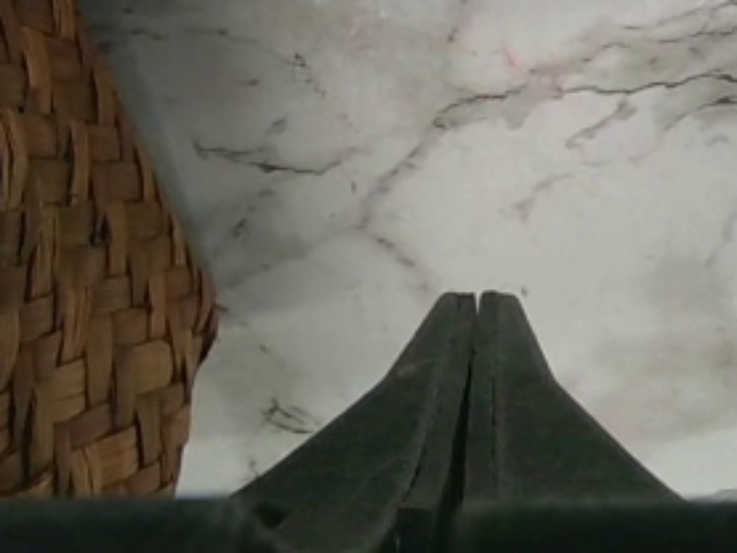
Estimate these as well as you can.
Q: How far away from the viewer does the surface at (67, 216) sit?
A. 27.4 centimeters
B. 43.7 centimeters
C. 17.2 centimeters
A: C.
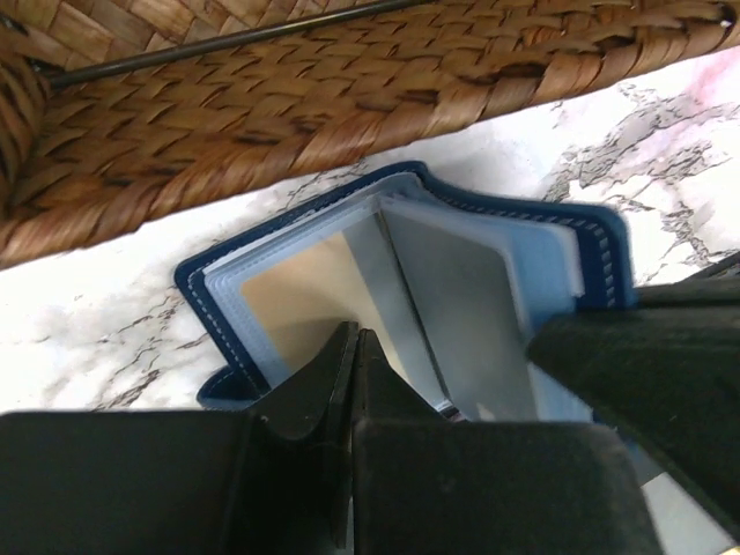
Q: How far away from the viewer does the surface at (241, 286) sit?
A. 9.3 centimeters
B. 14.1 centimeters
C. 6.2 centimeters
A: B.
